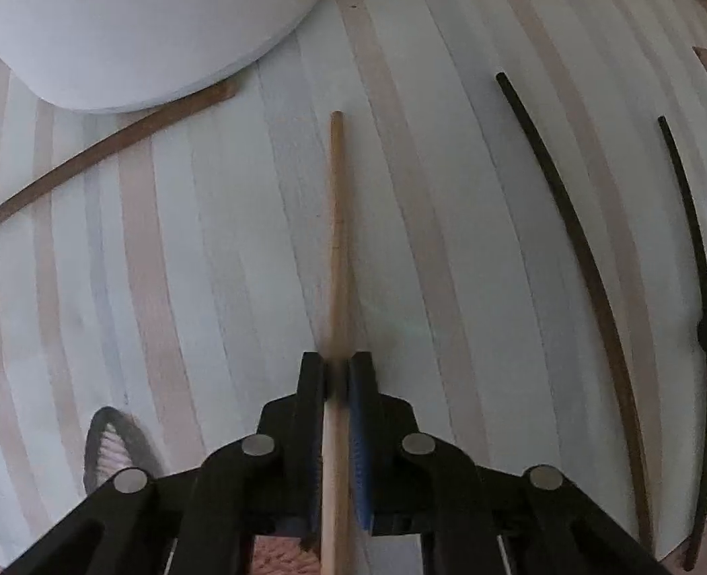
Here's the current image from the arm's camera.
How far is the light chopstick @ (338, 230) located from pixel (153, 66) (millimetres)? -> 89
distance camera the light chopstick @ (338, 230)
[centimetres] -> 13.6
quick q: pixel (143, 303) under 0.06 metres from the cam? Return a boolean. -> False
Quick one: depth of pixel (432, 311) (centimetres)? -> 14.0
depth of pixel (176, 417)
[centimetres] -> 12.9
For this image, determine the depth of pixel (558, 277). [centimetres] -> 14.6
